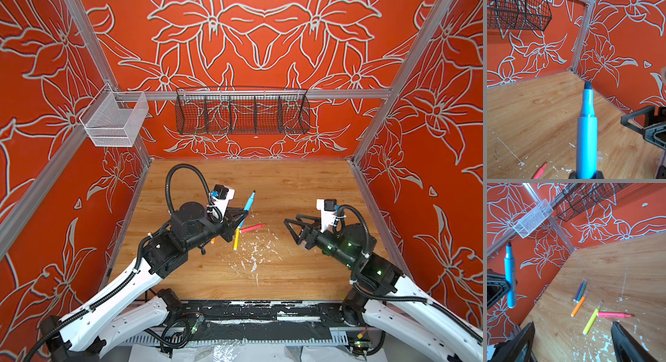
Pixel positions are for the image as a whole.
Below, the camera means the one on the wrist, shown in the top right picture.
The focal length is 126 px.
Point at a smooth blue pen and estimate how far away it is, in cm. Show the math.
Pixel: (586, 135)
Endpoints: (576, 152), (597, 152)
Size in the image = 597 - 576 = 21 px
Physical size ~ 1.4 cm
Depth = focal length * physical size / size in the image = 126 * 1.4 / 21 = 8.4 cm
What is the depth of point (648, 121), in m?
0.264
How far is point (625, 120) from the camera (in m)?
0.254
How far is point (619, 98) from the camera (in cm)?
80.3
